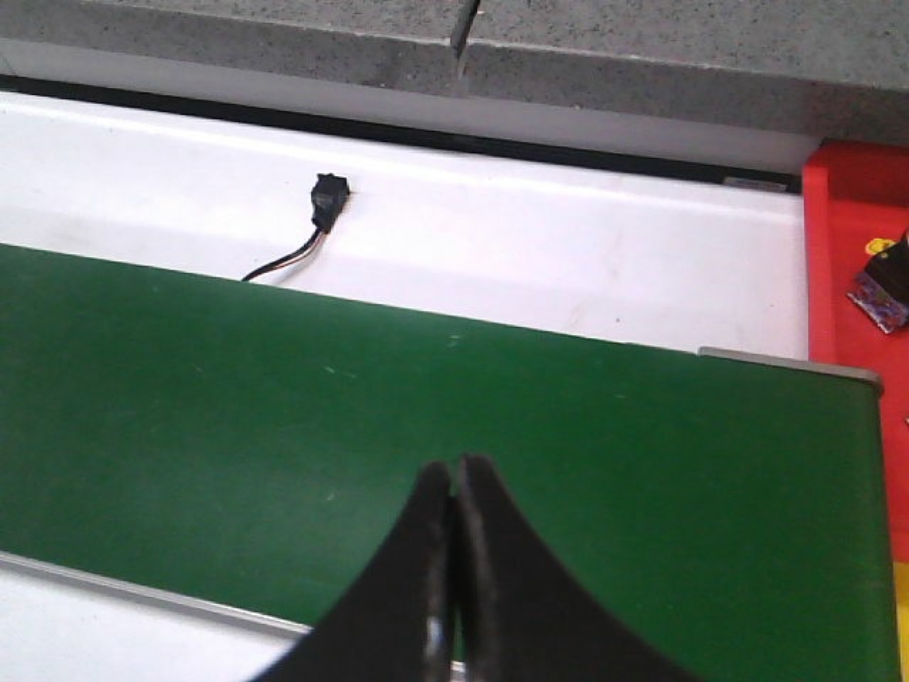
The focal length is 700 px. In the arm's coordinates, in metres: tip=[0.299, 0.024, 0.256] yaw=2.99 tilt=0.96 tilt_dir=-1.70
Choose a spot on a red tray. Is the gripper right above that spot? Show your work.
Red tray: pixel (857, 183)
Spot straight below the gripper: (489, 679)
Offset right in the picture ≈ 0.233 m
Offset up in the picture ≈ 0.273 m
Picture right, in the arm's axes = (cos(yaw), sin(yaw)) = (cos(2.99), sin(2.99)) = (-0.989, 0.151)
Picture up, in the arm's axes = (-sin(yaw), cos(yaw)) = (-0.151, -0.989)
Move = offset right × picture right + offset up × picture up = 0.233 × (-0.989, 0.151) + 0.273 × (-0.151, -0.989) = (-0.272, -0.235) m
Goal = tip + move = (0.299, 0.024) + (-0.272, -0.235) = (0.027, -0.211) m
Distance to move = √((-0.272)² + (-0.235)²) = 0.359 m
Lined up (within 0.02 m)? 0.359 ≥ 0.02, so no
